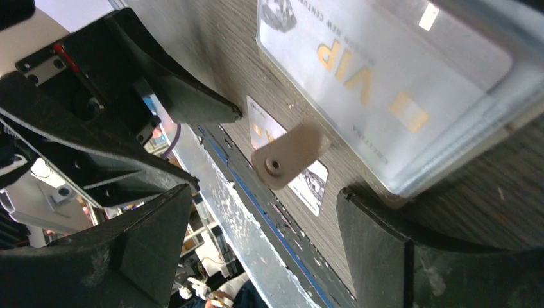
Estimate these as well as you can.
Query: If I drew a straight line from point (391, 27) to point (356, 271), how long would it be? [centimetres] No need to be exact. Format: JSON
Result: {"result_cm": 9}
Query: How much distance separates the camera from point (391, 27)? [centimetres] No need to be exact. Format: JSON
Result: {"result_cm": 7}
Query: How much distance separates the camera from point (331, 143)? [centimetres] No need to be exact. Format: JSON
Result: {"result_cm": 14}
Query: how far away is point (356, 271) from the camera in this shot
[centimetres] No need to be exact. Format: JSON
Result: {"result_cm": 12}
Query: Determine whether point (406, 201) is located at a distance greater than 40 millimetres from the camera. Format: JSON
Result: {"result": true}
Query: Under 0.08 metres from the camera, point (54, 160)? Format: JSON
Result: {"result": false}
